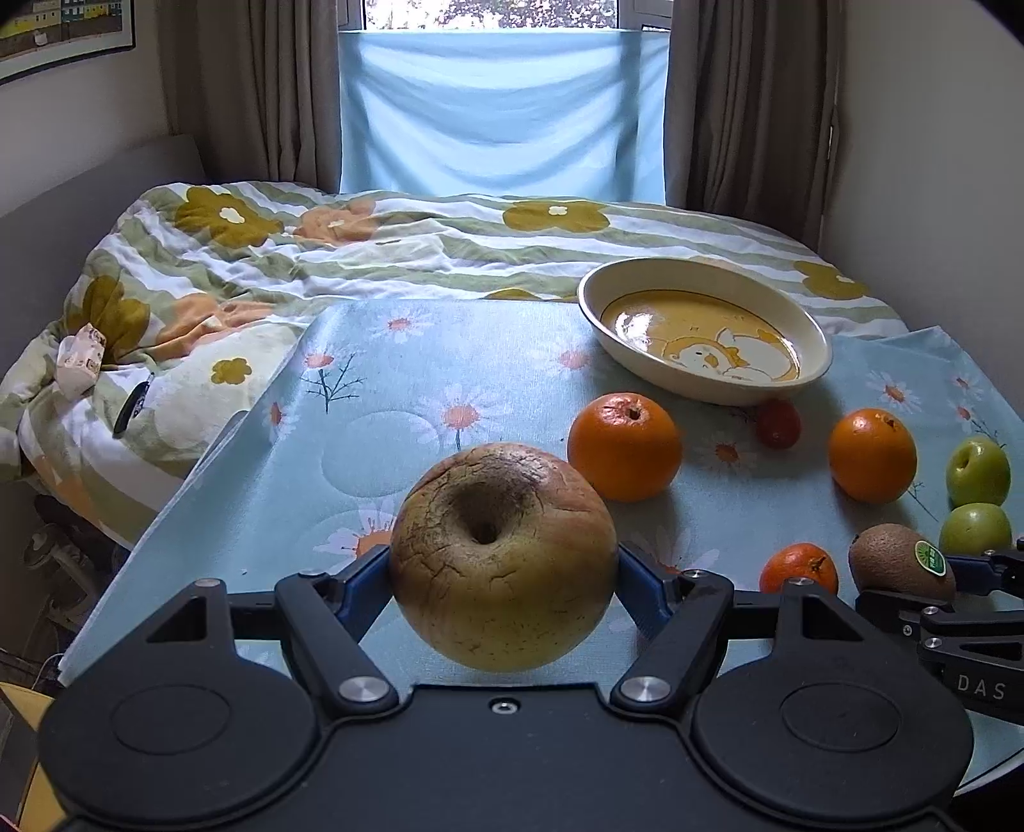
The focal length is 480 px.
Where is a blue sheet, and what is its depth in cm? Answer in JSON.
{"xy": [500, 116], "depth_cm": 132.8}
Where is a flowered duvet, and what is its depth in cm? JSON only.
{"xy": [269, 256], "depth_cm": 96.5}
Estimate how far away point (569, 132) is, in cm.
135.1
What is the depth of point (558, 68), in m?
1.200
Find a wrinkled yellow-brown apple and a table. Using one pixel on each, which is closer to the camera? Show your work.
Wrinkled yellow-brown apple: at (503, 555), depth ≈ 11.8 cm
Table: at (359, 410), depth ≈ 29.7 cm
Compare the depths: 11.8 < 29.7
Closer to the camera: wrinkled yellow-brown apple
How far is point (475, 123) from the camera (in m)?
1.346
